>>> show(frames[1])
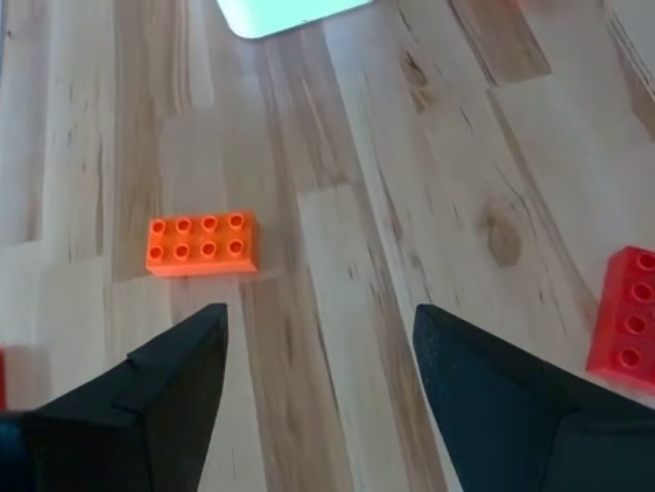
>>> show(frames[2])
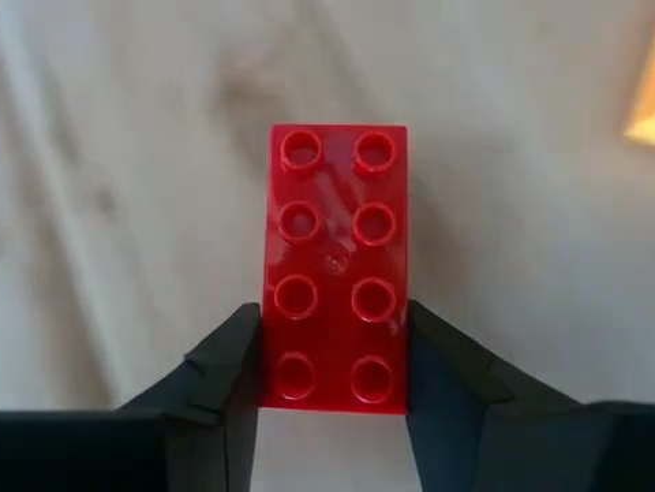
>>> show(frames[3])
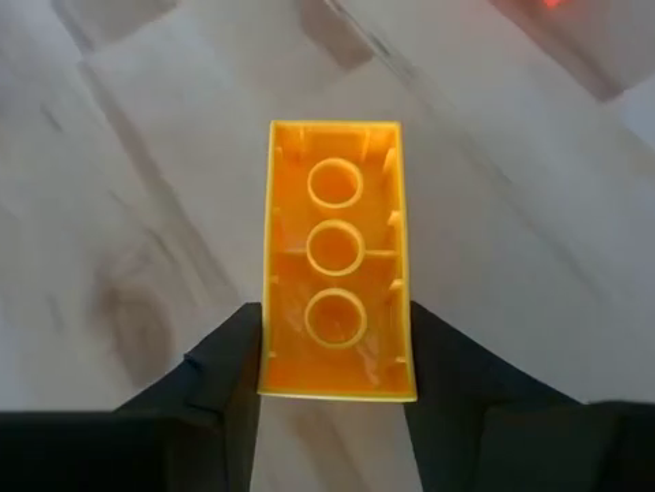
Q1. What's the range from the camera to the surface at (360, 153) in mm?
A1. 110

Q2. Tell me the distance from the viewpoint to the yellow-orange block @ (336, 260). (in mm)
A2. 101

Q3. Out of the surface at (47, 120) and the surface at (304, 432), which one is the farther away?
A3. surface at (47, 120)

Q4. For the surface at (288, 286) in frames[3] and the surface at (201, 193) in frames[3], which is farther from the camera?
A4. surface at (201, 193) in frames[3]

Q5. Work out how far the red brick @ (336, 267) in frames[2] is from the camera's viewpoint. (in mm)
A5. 97

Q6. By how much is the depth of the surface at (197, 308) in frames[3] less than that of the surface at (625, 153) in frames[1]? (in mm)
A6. 141

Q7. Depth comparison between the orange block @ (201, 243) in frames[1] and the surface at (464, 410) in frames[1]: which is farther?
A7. orange block @ (201, 243) in frames[1]

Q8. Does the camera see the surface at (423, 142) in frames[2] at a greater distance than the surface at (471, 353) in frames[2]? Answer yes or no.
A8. yes

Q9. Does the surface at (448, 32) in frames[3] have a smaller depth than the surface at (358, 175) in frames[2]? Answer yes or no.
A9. no

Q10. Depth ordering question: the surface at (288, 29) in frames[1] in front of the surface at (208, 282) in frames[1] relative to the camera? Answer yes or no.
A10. no

